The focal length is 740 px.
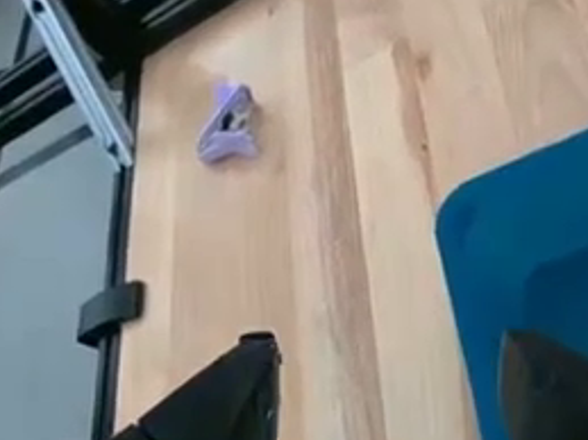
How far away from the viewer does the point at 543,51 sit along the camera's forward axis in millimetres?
384

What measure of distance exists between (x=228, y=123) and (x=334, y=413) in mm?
223

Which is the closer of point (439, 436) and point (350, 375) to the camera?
point (439, 436)

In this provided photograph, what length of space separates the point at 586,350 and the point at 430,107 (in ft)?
0.555

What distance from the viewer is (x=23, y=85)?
69.9 centimetres

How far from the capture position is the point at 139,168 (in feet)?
1.838

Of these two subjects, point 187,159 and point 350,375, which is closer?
point 350,375

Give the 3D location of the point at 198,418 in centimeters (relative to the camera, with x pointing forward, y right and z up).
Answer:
(7.5, -1.0, -2.0)

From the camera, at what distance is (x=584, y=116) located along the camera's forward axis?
352mm

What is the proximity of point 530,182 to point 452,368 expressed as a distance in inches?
3.90

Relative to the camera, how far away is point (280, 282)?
1.391 ft

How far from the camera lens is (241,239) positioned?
0.459 meters

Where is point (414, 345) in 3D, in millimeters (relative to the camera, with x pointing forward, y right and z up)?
(354, 58, -61)

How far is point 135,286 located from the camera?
49.1 cm

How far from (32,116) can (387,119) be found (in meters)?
0.392

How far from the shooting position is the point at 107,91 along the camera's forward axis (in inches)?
22.64

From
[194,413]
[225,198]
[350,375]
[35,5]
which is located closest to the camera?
[194,413]

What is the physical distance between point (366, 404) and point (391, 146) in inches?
5.82

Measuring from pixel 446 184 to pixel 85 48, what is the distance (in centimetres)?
32.3

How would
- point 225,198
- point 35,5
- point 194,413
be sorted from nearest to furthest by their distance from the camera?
point 194,413 → point 225,198 → point 35,5

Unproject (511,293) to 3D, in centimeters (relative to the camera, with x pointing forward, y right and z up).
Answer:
(32.4, 9.7, -3.3)

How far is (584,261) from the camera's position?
318 mm
